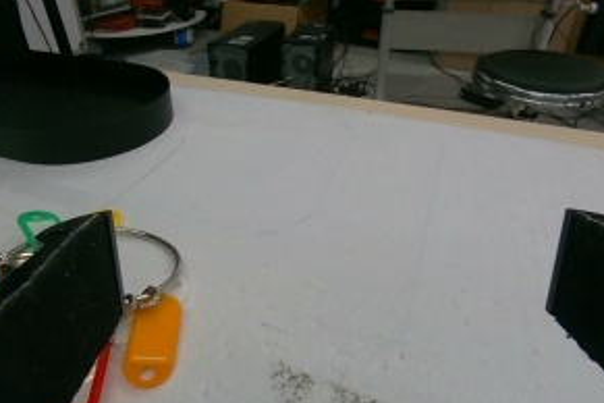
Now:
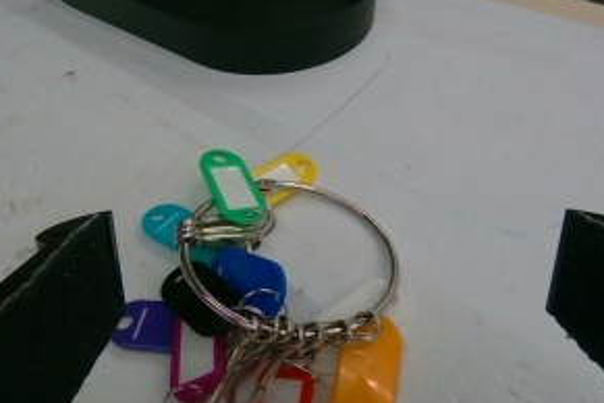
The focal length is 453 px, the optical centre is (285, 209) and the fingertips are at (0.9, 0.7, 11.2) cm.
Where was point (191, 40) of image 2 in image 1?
[20, 144]
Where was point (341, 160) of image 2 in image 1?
[143, 209]
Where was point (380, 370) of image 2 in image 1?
[165, 328]
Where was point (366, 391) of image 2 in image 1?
[154, 343]
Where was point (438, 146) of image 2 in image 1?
[218, 189]
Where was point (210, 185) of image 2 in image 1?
[26, 233]
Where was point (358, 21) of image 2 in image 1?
[155, 117]
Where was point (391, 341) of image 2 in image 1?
[172, 308]
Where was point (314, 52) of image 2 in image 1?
[123, 142]
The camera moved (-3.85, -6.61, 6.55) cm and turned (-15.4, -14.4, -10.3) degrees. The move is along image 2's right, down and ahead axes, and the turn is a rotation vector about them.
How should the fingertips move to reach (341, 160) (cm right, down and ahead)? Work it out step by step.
Same point in image 1: (143, 209)
Lens distortion: small
Corrected for the turn = (143, 209) rotated by (15.4, 14.4, 10.3) degrees = (271, 71)
Disparity in y = 71 - 160 = -89 px
Pixels from centre = 71 - 209 = -138 px
Depth = (focal length * move down - pixels from centre * move ahead) / disparity = (453 * (-6.61) - (-138) * 6.55) / (-89) = (-2994.33 - (-903.9)) / (-89) = -2090.43 / (-89) = 23.5 cm
Right of the camera = (x - centre x) * depth / focal length = (341 - 285) * 23.5 / 453 = 2.9 cm
Down from the camera = (y - centre y) * depth / focal length = (160 - 209) * 23.5 / 453 = -2.5 cm
From the fingertips = (right, down, depth) - fingertips = (2.9, -2.5, 23.5) - (0.9, 0.7, 11.2) = (2.0, -3.2, 12.3) cm
If I closed now, would that point be between the fingertips? no
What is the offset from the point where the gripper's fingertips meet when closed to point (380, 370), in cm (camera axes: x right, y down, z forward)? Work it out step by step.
Same point in image 1: (165, 328)
Lens distortion: small
Corrected for the turn = (165, 328) rotated by (15.4, 14.4, 10.3) degrees = (276, 190)
Disparity in y = 190 - 370 = -180 px
Pixels from centre = 190 - 209 = -19 px
Depth = (focal length * move down - pixels from centre * move ahead) / disparity = (453 * (-6.61) - (-19) * 6.55) / (-180) = (-2994.33 - (-124.45)) / (-180) = -2869.88 / (-180) = 15.9 cm
Right of the camera = (x - centre x) * depth / focal length = (380 - 285) * 15.9 / 453 = 3.3 cm
Down from the camera = (y - centre y) * depth / focal length = (370 - 209) * 15.9 / 453 = 5.7 cm
From the fingertips = (right, down, depth) - fingertips = (3.3, 5.7, 15.9) - (0.9, 0.7, 11.2) = (2.4, 5.0, 4.7) cm
If I closed now, would that point be between the fingertips? no
